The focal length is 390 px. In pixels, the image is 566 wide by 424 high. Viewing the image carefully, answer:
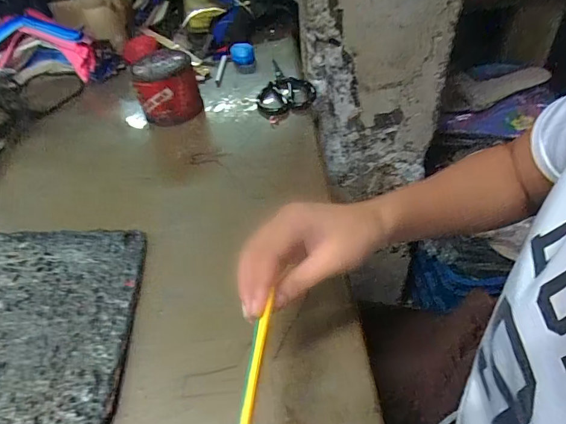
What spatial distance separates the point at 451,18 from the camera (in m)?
0.548

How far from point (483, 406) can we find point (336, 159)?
18.76 inches

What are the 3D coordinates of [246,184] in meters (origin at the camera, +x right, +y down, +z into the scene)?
(-0.052, -0.039, 0.549)

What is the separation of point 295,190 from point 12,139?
0.506 m

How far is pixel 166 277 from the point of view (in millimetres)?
438

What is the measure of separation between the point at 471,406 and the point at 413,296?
0.186 meters

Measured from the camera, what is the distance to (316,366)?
351mm

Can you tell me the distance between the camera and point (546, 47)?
989 millimetres

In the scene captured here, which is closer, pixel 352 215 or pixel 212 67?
pixel 352 215

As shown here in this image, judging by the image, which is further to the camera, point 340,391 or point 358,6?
point 358,6

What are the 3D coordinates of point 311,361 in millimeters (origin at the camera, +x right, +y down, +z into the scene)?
(26, 137, 355)

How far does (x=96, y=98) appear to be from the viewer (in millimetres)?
783

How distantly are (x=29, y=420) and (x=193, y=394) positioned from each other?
0.135 meters

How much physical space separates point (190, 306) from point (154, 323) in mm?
40

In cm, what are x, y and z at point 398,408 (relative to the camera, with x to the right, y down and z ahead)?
(14.1, 24.1, 47.5)

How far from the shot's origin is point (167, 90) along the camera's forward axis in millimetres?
617

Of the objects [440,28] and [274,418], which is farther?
[440,28]

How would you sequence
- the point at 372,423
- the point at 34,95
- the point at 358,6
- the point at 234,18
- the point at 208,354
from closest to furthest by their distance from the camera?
1. the point at 372,423
2. the point at 208,354
3. the point at 358,6
4. the point at 34,95
5. the point at 234,18

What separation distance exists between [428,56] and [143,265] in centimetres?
50.0

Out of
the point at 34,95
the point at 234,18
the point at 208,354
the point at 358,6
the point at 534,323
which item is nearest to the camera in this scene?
the point at 534,323

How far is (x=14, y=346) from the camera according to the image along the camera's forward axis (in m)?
0.366

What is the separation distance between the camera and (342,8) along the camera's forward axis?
0.529 metres

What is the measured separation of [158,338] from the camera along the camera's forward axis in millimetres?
383
